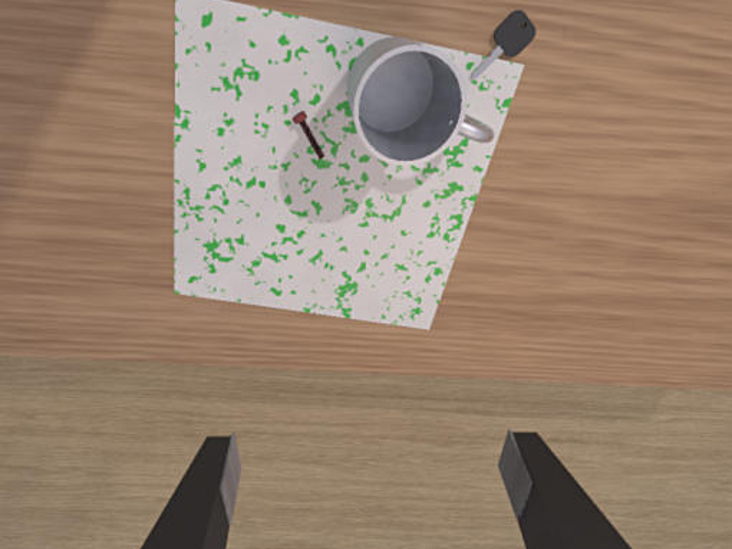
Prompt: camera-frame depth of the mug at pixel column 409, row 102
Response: approx. 37.7 cm

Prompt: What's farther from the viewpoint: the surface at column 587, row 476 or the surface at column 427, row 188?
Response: the surface at column 587, row 476

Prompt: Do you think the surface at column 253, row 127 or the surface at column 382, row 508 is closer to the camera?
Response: the surface at column 253, row 127

